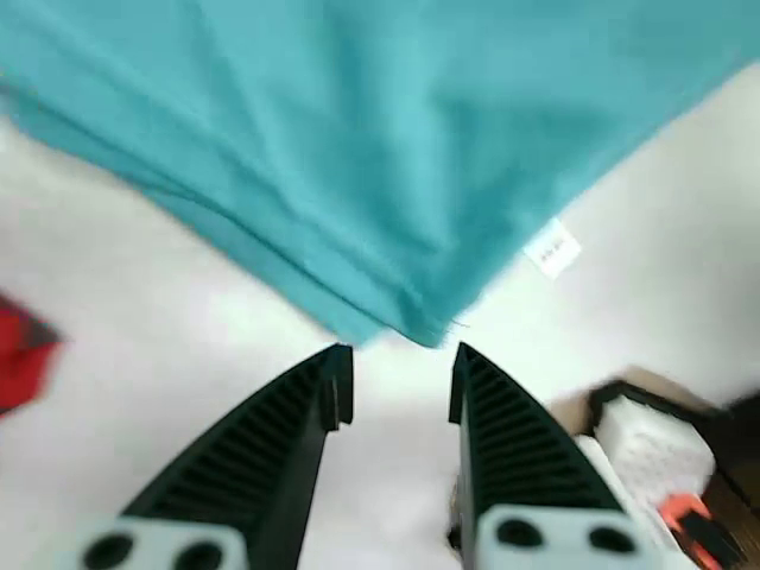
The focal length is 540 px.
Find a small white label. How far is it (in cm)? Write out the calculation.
Pixel: (552, 248)
Edge pixels: (537, 265), (569, 233)
Size in pixels = sqrt((569 - 537)^2 + (265 - 233)^2) = 45 px
Physical size: about 1.5 cm
Distance from the camera = focal length * physical size / size in pixels = 540 * 1.5 / 45 = 18.0 cm
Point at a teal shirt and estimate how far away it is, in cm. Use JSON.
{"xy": [371, 151], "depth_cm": 16.0}
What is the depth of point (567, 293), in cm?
20.4
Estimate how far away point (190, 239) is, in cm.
17.1
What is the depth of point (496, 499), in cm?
8.0
